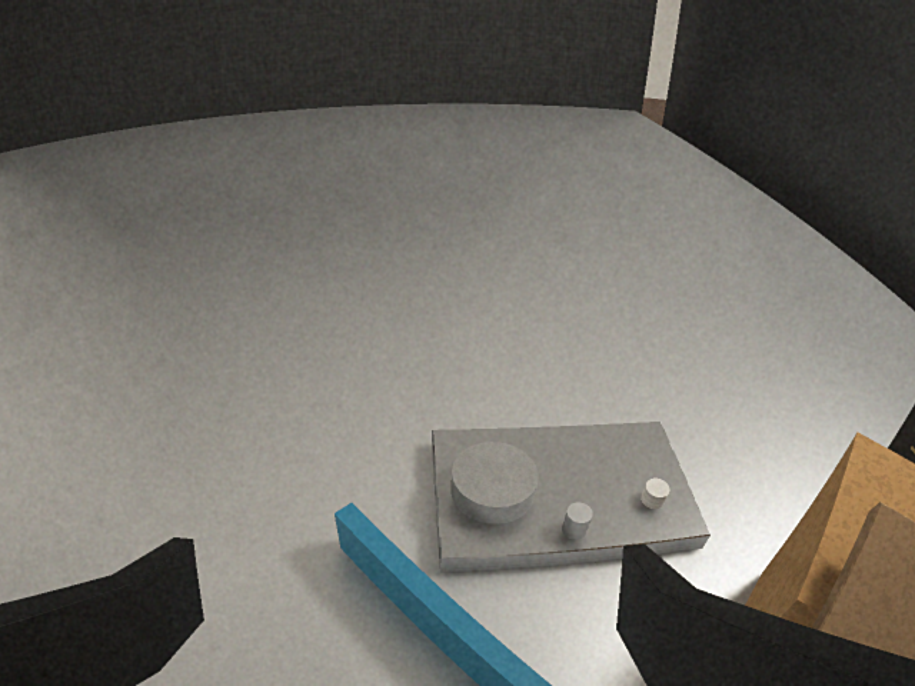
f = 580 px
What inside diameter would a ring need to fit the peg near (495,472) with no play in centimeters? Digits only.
3.4
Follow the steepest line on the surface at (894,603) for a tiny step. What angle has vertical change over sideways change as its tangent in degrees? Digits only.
26
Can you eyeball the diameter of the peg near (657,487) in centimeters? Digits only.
1.0
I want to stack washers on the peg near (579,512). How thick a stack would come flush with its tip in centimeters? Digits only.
1.1
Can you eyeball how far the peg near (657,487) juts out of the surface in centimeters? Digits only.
0.8
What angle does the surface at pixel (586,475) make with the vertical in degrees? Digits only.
90
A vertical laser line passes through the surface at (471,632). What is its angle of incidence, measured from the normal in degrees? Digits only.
0
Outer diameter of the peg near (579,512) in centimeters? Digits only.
1.0
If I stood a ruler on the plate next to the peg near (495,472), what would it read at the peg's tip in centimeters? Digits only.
1.1
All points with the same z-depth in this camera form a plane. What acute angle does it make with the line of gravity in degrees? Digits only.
36
